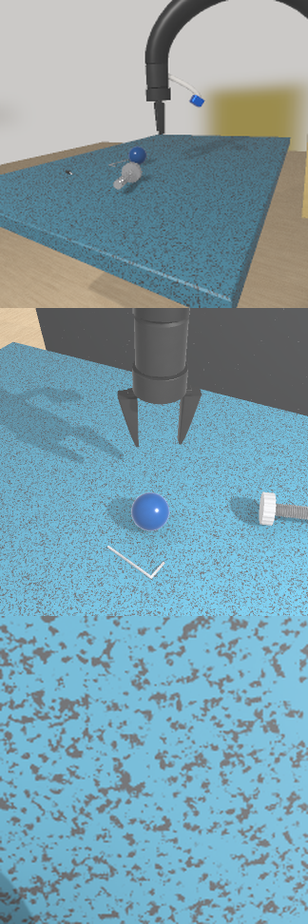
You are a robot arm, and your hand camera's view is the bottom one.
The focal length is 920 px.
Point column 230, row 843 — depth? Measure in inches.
8.6
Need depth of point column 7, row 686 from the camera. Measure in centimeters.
19.4
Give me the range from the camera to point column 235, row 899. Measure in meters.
0.227
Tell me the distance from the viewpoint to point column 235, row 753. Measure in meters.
0.204
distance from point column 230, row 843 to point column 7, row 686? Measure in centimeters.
6.5
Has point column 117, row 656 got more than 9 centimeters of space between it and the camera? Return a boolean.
true
